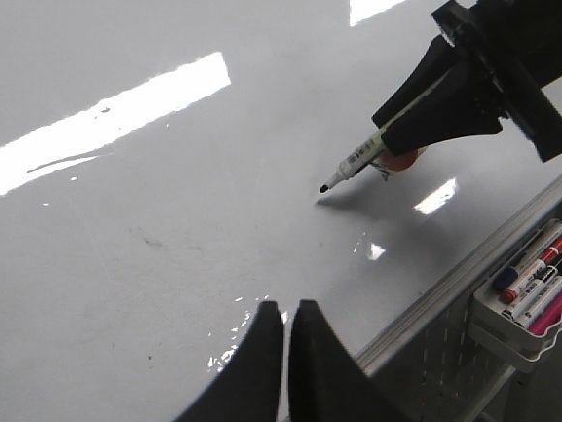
Q: Is the rail at pixel <480, 253> nearer to the point the photo was taken from than the marker at pixel <359, 161>?
A: no
Q: Is the spot at pixel <247, 283> nearer to the point the photo was taken from than the white tray at pixel <505, 326>?
A: yes
Q: Is the spot at pixel <294, 251> nearer to the point the photo was taken from than the spot at pixel <31, 285>?
A: no
Q: Is the spot at pixel <243, 136> nearer to the point the photo was taken from than the spot at pixel <458, 125>?
A: no
Q: How far apart, point to point, are the rail at pixel <480, 253> and the marker at pixel <359, 161>? Reply in plain English.
A: Just about 15.5 cm.
